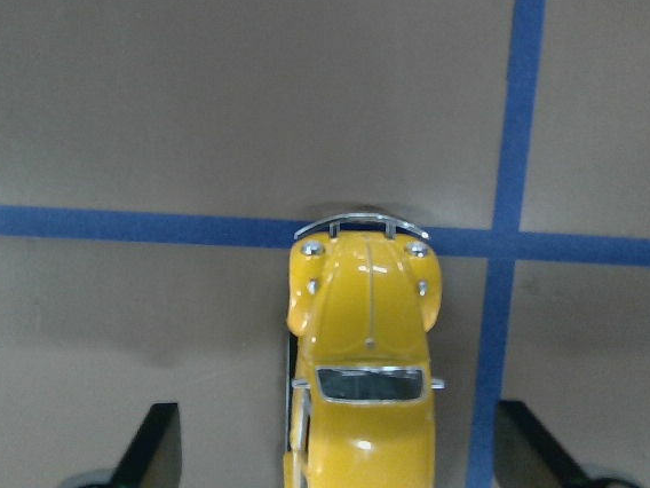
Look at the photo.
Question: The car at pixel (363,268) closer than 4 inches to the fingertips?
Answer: Yes

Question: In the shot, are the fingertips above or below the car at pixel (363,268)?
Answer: Below

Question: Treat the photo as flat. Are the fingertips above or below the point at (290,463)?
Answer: Above

